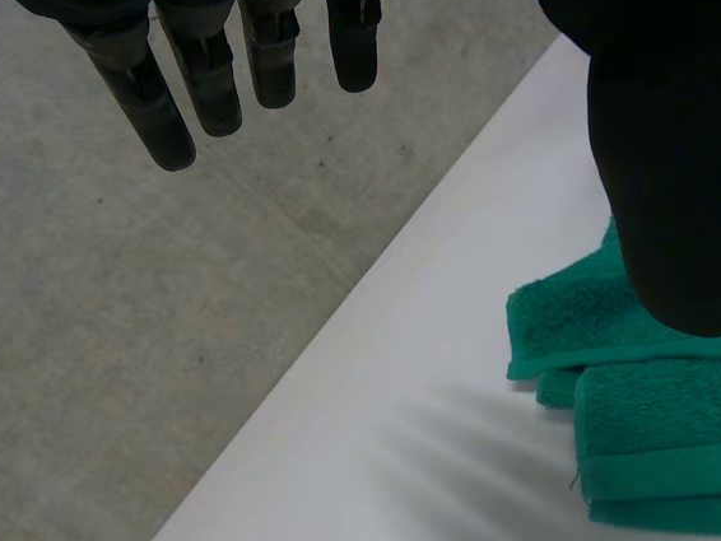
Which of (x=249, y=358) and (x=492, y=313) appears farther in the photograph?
(x=249, y=358)

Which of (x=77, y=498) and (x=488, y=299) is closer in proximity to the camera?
(x=488, y=299)

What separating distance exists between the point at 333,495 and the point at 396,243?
0.408 meters

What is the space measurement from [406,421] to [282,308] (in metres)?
0.345

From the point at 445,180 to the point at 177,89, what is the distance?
1.300 feet

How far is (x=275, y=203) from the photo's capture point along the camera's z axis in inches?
27.09

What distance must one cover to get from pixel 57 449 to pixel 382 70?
2.172 ft

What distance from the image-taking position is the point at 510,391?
321 millimetres

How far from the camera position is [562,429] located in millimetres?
269

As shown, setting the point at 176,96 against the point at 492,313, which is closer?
the point at 492,313

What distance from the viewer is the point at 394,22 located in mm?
761

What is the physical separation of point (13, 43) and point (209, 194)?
0.264m

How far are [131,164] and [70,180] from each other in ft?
0.229

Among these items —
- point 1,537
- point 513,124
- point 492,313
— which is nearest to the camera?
point 492,313

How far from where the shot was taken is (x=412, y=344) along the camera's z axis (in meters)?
0.463

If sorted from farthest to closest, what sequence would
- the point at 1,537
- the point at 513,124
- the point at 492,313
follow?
the point at 513,124
the point at 1,537
the point at 492,313

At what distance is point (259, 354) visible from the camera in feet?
2.219

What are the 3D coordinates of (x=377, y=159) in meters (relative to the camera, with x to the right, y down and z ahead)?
(0.026, -0.164, 0.748)

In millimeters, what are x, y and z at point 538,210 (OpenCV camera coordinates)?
(165, -55, 462)

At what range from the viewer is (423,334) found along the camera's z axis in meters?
0.462

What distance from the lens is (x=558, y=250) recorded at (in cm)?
39.0

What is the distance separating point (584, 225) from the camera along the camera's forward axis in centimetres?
38.7

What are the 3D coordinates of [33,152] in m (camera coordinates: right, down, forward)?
(-0.374, -0.136, 0.579)
